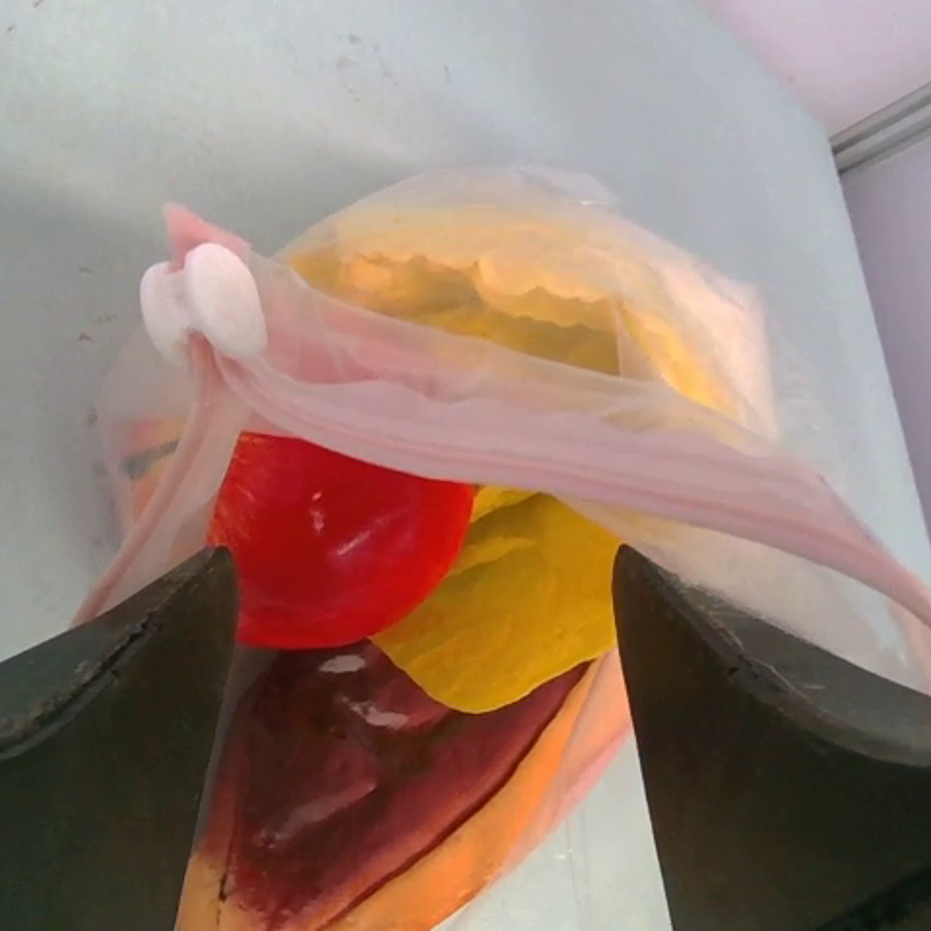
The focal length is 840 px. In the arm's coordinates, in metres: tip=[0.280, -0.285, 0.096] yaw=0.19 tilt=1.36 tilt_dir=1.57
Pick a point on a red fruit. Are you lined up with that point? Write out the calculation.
Red fruit: pixel (334, 542)
Where the gripper would land if lowered straight down: (362, 586)
Offset right in the picture ~ -0.008 m
Offset up in the picture ~ 0.007 m
Picture right, in the arm's axes = (cos(yaw), sin(yaw)) = (cos(0.19), sin(0.19)) = (0.982, 0.189)
Picture up, in the arm's axes = (-sin(yaw), cos(yaw)) = (-0.189, 0.982)
Move = offset right * picture right + offset up * picture up = -0.008 * (0.982, 0.189) + 0.007 * (-0.189, 0.982) = (-0.009, 0.005) m
Target = tip + move = (0.280, -0.285) + (-0.009, 0.005) = (0.271, -0.280) m
Length of the move = sqrt((-0.009)**2 + 0.005**2) = 0.010 m
Lined up (within 0.02 m)? 0.010 < 0.02, so yes
